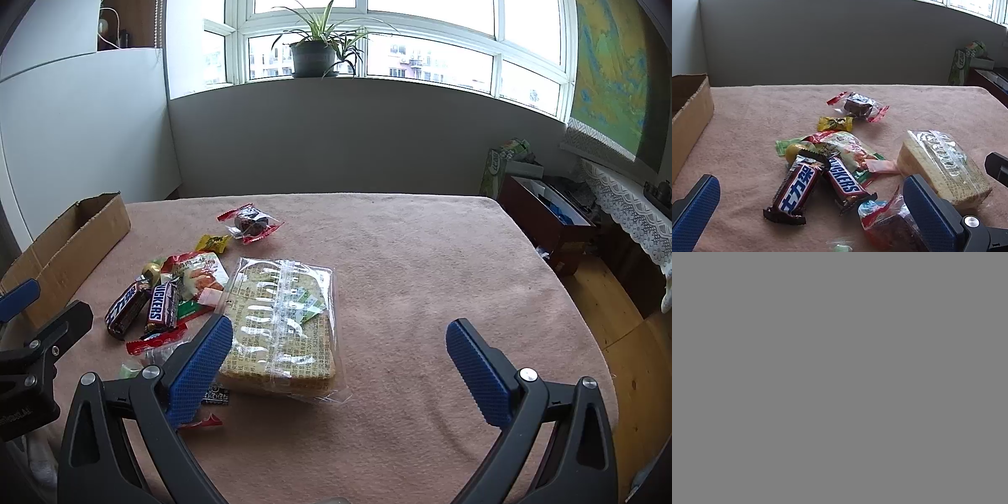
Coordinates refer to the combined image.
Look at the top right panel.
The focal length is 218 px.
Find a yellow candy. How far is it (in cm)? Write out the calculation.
Location: (835, 123)
Edge pixels: (817, 123), (852, 124)
Size in pixels = sqrt((852 - 817)**2 + (124 - 123)**2) = 35 px
True size ~ 4.9 cm
Depth = focal length * true size / size in pixels = 218 * 4.9 / 35 = 30.5 cm
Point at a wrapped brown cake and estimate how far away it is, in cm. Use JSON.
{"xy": [901, 230], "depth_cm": 14.3}
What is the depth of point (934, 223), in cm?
6.9
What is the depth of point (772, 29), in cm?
76.7
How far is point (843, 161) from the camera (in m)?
0.241
